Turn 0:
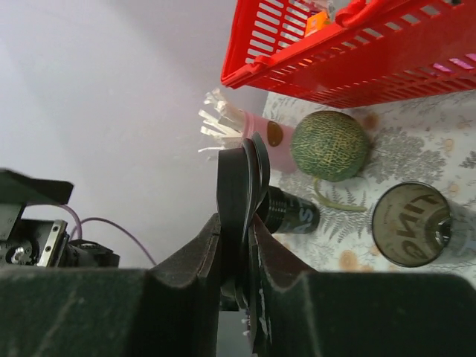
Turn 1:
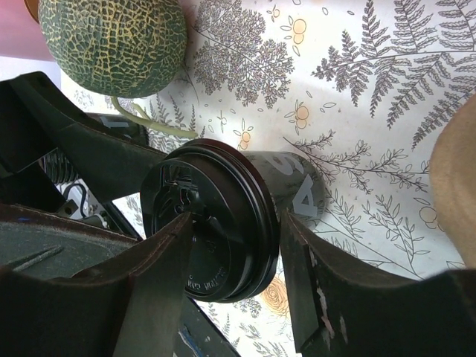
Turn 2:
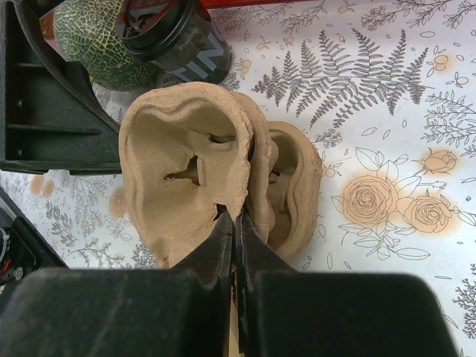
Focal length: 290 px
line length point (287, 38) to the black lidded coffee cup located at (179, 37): 11.9 cm
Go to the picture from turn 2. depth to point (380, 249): 21.7 cm
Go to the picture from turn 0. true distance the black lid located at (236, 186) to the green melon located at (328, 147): 33.1 cm
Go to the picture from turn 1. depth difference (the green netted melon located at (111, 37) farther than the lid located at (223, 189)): 8.0 cm
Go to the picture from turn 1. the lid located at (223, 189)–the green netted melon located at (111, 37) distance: 16.3 cm
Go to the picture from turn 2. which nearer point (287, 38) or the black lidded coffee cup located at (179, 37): the black lidded coffee cup located at (179, 37)
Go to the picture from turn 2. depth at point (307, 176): 20.1 cm
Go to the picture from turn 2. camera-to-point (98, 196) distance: 39.4 cm
